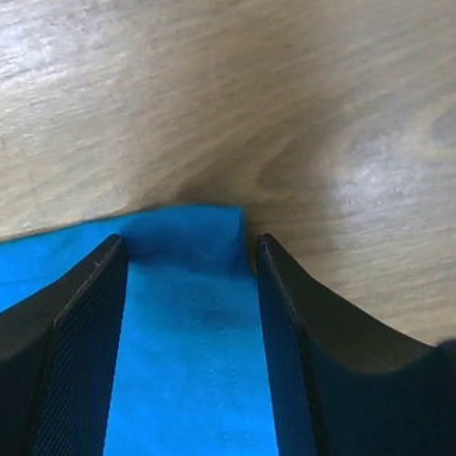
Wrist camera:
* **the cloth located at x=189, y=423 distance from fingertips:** 68 mm
